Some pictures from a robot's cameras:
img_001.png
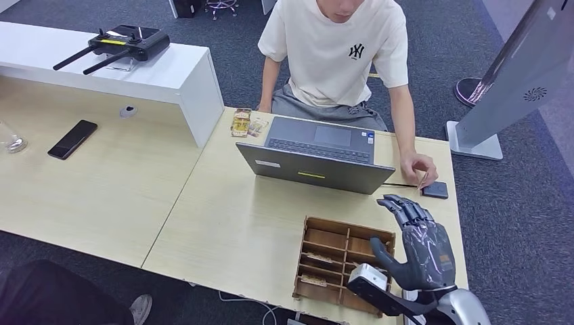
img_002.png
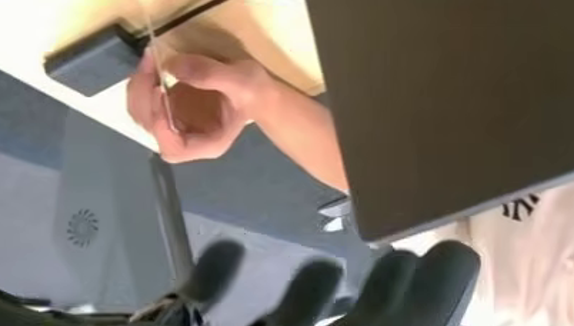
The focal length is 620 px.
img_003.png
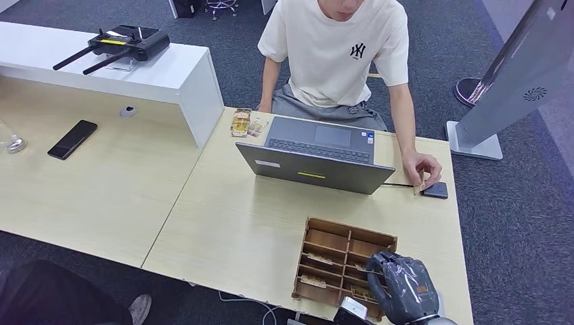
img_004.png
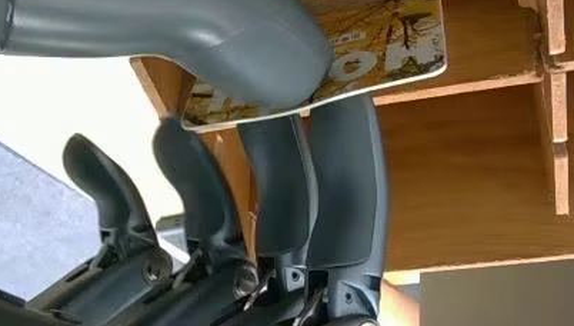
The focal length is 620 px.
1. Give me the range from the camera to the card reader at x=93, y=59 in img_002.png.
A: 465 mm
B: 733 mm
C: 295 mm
A: 465 mm
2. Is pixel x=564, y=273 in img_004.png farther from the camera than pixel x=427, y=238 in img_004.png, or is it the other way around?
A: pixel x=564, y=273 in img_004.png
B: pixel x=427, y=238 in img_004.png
A: pixel x=564, y=273 in img_004.png
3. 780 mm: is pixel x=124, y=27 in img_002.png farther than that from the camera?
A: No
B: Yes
A: No
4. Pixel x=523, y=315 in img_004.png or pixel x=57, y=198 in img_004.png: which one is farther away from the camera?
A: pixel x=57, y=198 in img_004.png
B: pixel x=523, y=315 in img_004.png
A: pixel x=57, y=198 in img_004.png
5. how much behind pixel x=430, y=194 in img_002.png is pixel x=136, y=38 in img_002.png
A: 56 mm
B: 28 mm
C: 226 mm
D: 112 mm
C: 226 mm
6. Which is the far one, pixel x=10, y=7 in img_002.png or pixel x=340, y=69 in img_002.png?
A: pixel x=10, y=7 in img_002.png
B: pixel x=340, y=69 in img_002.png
A: pixel x=10, y=7 in img_002.png
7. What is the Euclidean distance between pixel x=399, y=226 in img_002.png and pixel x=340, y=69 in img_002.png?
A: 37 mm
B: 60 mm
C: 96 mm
C: 96 mm
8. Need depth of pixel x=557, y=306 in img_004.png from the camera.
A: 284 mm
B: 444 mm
A: 284 mm
